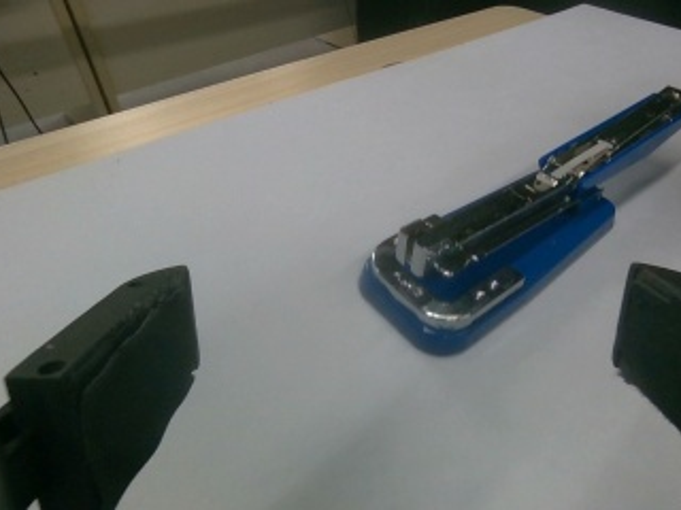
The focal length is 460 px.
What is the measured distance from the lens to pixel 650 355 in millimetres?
81

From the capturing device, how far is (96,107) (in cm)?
129.2

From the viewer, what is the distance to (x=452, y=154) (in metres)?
0.281

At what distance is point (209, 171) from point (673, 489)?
0.256 metres

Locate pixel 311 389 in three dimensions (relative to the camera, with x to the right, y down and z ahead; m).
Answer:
(-0.010, 0.050, 0.170)

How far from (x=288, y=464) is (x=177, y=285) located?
0.300ft

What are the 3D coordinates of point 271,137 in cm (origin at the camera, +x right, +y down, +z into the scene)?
(-4.4, -7.6, 29.9)

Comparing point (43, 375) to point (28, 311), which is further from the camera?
point (28, 311)

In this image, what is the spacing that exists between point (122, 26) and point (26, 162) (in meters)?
1.115

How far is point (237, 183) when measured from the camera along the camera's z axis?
263mm

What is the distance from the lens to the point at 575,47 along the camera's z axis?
0.400 m

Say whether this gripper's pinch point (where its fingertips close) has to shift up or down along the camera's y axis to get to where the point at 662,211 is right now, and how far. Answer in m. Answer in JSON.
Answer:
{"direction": "up", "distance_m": 0.031}

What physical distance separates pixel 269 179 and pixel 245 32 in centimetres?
136.6

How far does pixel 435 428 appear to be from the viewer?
0.518 feet

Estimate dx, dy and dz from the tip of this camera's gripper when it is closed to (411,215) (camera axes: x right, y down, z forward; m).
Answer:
(0.023, -0.028, 0.127)

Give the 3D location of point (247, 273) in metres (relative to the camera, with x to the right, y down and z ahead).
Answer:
(-0.042, 0.008, 0.213)

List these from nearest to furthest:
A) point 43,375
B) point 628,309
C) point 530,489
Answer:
point 43,375
point 628,309
point 530,489

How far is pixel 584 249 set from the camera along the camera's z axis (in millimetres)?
218

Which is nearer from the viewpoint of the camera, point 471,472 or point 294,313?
point 471,472

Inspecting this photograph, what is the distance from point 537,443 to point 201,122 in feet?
1.040

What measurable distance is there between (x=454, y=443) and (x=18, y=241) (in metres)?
0.222

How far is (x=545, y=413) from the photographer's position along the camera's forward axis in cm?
16.0

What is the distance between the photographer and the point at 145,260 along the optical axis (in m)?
0.220

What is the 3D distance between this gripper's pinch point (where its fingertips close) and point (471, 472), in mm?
77

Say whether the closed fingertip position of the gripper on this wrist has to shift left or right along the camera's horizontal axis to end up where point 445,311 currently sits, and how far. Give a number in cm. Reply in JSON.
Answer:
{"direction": "right", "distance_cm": 2.6}

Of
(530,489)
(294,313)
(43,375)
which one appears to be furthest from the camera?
(294,313)

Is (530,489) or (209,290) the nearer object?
(530,489)
